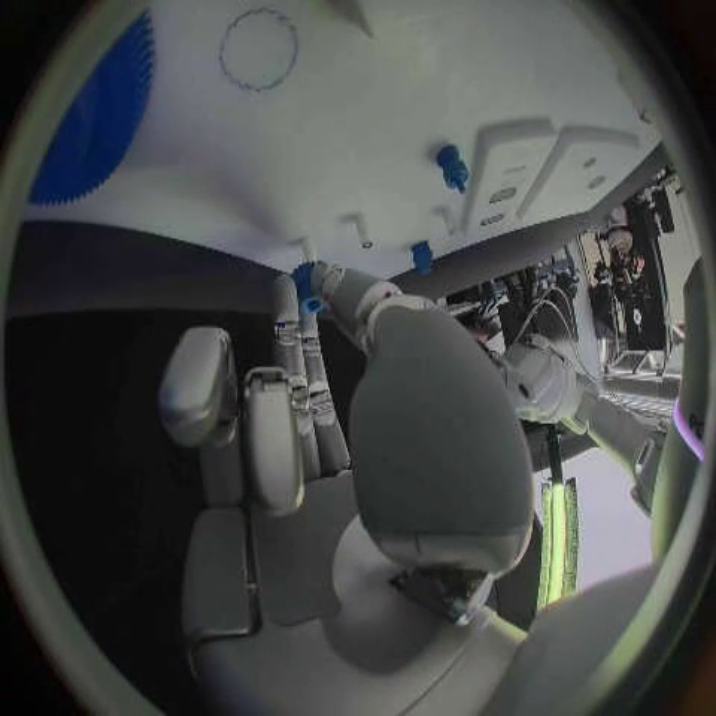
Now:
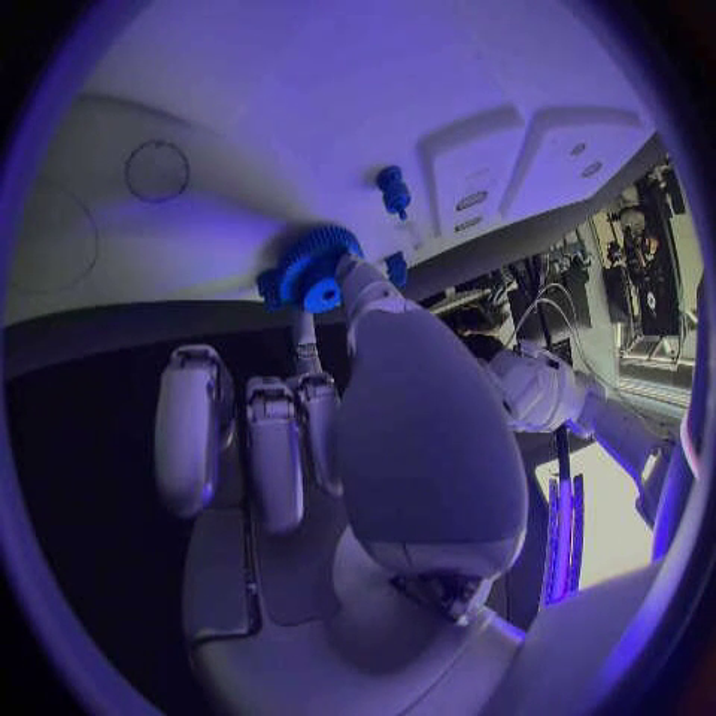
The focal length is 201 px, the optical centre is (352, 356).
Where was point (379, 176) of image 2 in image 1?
[439, 153]
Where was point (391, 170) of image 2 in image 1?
[450, 150]
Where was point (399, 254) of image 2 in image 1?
[425, 243]
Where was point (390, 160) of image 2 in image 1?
[452, 139]
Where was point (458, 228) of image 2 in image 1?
[484, 223]
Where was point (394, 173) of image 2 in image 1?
[453, 153]
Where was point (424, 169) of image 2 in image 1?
[474, 156]
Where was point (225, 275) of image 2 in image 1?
[265, 227]
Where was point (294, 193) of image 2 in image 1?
[368, 144]
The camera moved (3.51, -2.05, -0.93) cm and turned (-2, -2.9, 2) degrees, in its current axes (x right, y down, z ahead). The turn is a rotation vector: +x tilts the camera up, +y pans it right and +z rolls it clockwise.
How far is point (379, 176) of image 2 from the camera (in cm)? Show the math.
Same point in image 1: (439, 153)
Lens distortion: too large to triangulate
Depth by eye ≈ 8.6 cm
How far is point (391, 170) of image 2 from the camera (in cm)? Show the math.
Same point in image 1: (450, 150)
Lens distortion: too large to triangulate
Depth by eye ≈ 8.2 cm
